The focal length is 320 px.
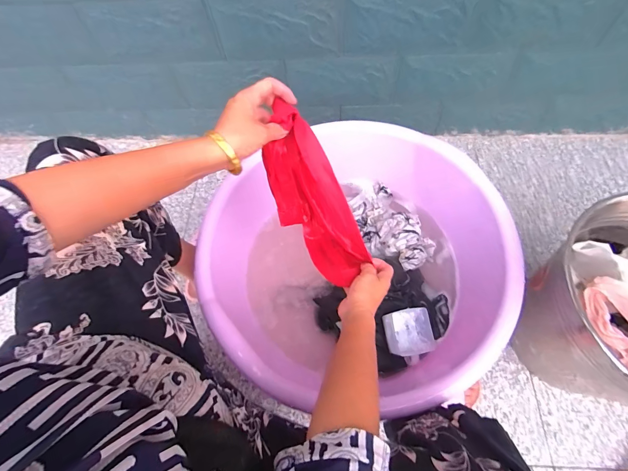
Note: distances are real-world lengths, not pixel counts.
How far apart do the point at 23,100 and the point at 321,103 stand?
0.781 meters

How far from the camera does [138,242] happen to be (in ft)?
1.503

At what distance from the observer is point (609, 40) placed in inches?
26.22

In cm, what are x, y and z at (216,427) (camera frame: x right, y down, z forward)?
(-9.9, 19.6, 33.0)

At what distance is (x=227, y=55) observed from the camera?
0.758 metres

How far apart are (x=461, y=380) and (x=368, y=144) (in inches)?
19.25

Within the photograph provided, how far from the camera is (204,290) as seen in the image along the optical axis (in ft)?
1.803

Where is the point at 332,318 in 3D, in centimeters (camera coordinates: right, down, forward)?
(3.6, 16.9, 65.6)

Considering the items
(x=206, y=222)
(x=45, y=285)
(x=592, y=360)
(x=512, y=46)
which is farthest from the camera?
(x=512, y=46)

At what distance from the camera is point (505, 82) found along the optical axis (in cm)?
78.3

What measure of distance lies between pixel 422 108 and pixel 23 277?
88.6cm

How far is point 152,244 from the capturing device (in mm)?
470

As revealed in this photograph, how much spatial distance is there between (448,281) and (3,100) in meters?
1.199

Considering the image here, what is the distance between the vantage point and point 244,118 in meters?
0.380

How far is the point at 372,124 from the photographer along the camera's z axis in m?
0.694

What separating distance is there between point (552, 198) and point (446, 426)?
71.3 centimetres

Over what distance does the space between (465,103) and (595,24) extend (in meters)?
0.271

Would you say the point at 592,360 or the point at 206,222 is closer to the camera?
the point at 592,360

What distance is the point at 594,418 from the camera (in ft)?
2.015

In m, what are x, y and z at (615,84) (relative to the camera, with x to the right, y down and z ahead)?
(0.689, -0.345, 0.741)

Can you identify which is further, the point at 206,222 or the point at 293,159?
the point at 206,222

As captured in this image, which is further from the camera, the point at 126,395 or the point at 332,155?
the point at 332,155

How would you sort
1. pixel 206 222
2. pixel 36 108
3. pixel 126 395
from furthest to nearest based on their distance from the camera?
pixel 36 108 > pixel 206 222 > pixel 126 395
